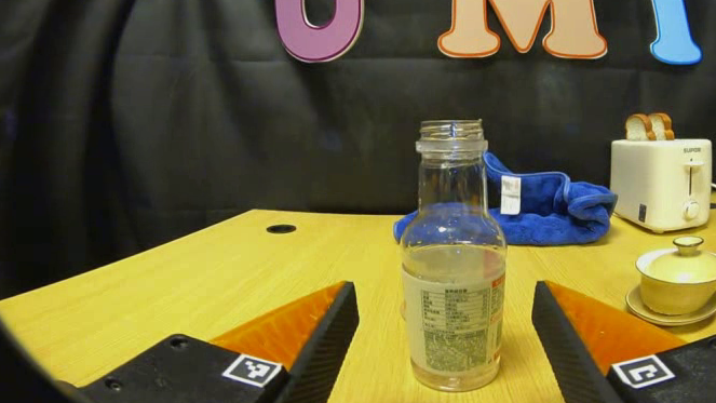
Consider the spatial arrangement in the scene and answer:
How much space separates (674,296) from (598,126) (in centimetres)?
47.5

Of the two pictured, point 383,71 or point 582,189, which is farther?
point 383,71

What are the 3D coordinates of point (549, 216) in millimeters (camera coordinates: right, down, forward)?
(268, 33, 439)

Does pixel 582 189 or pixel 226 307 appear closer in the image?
pixel 226 307

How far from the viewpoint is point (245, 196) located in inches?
28.19

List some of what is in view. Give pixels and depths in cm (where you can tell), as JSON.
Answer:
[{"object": "clear uncapped water bottle", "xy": [453, 262]}, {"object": "lidded teacup", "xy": [683, 276], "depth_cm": 17.2}]

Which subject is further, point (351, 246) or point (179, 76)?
point (179, 76)

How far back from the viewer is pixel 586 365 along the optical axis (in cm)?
7.7

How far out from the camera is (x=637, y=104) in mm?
471

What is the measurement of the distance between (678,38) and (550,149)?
422 mm

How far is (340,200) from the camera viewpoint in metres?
0.677

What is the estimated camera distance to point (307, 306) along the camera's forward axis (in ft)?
0.450

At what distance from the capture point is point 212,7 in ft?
2.037

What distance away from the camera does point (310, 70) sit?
1.997 feet

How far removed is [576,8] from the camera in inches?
17.51

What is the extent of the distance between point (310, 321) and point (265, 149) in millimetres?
598

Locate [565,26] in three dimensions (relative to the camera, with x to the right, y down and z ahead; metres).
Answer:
(0.364, -0.355, 0.463)

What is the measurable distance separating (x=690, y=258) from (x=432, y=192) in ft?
0.751
